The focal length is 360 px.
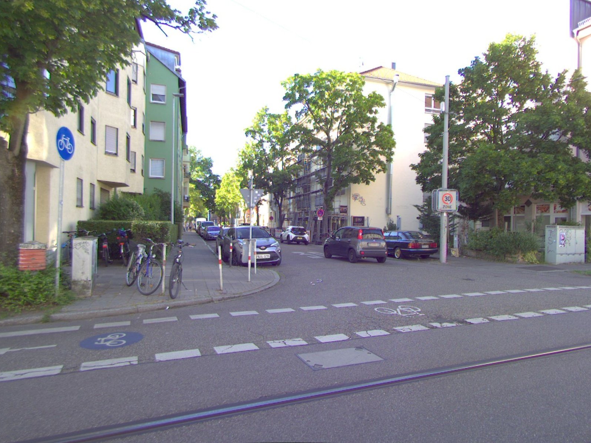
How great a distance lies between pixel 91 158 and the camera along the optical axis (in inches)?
620

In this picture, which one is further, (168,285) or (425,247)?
(425,247)

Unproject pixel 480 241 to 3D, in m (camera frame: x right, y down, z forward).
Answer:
(8.95, 0.92, 17.62)

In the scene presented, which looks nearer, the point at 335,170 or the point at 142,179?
the point at 142,179

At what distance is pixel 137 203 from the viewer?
16.5m

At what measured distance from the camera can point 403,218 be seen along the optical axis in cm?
3439

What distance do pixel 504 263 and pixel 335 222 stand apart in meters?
21.3

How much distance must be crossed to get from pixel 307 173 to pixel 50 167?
3294 centimetres

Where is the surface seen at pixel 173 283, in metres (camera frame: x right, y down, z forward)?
(-2.76, 1.35, 8.16)

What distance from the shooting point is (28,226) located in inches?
384

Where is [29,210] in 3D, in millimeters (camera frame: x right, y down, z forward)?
(-7173, -287, 9756)

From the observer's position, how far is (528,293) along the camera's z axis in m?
8.28

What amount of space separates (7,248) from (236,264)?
23.6 feet

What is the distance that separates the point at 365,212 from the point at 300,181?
11954 mm

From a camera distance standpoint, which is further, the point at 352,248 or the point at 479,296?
the point at 352,248

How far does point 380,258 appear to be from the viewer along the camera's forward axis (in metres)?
15.5

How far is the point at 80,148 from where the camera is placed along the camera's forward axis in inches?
556

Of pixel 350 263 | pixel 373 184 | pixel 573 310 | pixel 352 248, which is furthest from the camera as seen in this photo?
pixel 373 184

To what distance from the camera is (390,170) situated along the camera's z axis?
1337 inches

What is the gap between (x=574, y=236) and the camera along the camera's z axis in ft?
54.6

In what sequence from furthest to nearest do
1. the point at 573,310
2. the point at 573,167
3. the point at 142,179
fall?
the point at 142,179 → the point at 573,167 → the point at 573,310

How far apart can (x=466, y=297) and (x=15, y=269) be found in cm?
845

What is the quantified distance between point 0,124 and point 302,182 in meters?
37.9
